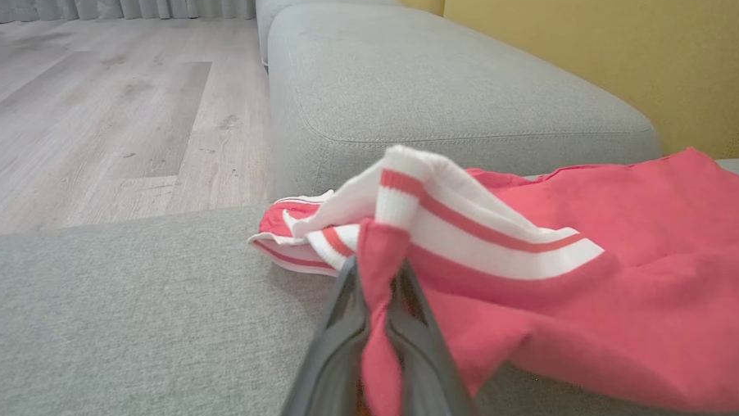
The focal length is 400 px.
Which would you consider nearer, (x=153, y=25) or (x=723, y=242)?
(x=723, y=242)

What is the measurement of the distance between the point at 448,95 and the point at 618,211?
337mm

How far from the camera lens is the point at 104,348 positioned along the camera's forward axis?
166mm

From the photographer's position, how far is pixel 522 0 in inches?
39.08

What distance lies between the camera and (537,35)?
943 millimetres

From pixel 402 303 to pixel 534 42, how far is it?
3.366 ft

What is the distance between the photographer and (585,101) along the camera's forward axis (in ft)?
1.962

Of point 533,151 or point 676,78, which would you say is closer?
point 533,151

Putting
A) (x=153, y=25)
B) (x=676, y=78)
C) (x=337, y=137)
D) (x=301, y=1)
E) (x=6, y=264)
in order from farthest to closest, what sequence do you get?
1. (x=153, y=25)
2. (x=301, y=1)
3. (x=676, y=78)
4. (x=337, y=137)
5. (x=6, y=264)

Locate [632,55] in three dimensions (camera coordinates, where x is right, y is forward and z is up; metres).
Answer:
(0.456, 0.693, 0.266)

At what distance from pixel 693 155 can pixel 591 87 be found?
357 millimetres

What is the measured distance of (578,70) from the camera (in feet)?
2.679

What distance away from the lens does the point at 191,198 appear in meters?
0.965

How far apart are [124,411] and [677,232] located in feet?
1.017

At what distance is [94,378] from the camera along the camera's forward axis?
0.501 ft

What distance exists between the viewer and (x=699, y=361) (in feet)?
0.477

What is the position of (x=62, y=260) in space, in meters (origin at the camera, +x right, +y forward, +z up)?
(-0.176, 0.225, -0.030)

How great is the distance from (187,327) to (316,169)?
0.335 meters

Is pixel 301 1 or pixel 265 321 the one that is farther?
pixel 301 1

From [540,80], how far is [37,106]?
1662 millimetres

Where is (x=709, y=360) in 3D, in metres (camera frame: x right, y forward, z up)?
(0.133, 0.146, -0.060)

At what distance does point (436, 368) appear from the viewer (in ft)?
0.224

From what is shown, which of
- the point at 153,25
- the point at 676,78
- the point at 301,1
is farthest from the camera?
the point at 153,25
